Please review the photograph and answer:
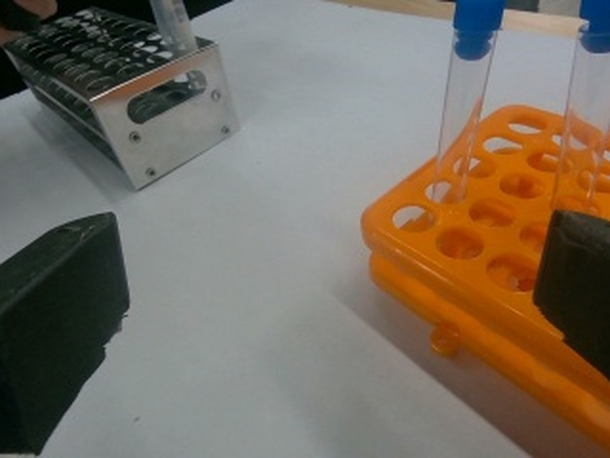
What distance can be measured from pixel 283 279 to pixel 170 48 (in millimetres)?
195

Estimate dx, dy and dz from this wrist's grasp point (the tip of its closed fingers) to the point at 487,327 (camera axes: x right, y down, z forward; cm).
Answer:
(5.9, 3.0, 4.0)

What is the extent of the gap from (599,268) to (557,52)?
366mm

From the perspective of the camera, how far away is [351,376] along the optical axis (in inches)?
7.16

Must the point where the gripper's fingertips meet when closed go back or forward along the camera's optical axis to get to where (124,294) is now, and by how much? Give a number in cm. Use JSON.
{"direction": "back", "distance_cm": 2.6}

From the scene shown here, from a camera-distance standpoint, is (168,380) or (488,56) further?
(168,380)

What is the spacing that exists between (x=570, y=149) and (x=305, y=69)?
0.31 meters

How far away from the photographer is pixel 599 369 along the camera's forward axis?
74mm

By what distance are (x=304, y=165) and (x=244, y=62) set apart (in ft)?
0.70

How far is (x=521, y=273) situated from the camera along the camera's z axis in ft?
0.50

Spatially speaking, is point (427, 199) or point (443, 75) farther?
point (443, 75)

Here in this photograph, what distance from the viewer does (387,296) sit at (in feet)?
0.69

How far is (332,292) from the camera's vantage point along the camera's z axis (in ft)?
0.71

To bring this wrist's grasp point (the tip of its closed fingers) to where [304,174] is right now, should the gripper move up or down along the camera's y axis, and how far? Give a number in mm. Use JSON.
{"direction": "up", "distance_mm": 45}

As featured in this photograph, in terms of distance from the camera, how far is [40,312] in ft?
0.20

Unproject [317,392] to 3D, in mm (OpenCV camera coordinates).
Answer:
(5, 71, 180)

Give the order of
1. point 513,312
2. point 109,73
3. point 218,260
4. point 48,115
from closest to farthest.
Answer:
1. point 513,312
2. point 218,260
3. point 109,73
4. point 48,115

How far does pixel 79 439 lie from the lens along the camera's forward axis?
18.1 centimetres

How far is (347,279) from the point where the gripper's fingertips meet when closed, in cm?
11.2

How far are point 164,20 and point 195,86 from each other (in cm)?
4.8

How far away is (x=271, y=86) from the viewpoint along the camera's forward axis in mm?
397

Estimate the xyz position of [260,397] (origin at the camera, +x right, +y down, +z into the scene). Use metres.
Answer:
(-0.020, 0.074, 0.182)

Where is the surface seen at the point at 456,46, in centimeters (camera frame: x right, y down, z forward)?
(5.4, -6.4, 14.7)

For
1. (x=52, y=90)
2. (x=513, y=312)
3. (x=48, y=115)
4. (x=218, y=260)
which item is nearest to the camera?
(x=513, y=312)

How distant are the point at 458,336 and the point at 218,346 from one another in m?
0.11

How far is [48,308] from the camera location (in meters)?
0.06
